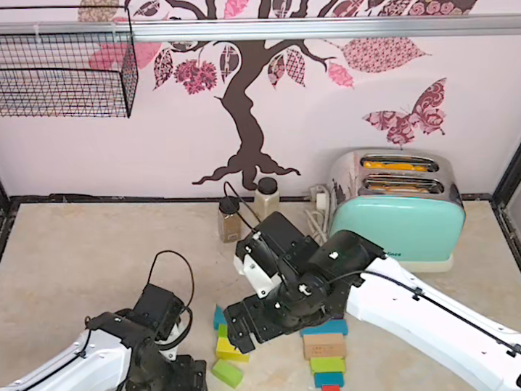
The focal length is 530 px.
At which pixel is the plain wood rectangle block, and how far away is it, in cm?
(312, 342), 99.0 cm
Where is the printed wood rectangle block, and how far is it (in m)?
(312, 349), 0.978 m
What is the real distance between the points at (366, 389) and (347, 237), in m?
0.456
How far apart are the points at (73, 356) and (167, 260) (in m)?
0.575
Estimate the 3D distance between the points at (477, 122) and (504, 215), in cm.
27.0
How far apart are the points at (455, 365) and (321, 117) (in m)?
0.731
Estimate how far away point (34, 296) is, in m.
1.085
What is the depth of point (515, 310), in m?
1.052
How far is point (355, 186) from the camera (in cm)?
104.6
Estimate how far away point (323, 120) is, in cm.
113.2
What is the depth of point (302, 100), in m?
1.087
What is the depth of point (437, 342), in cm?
51.0
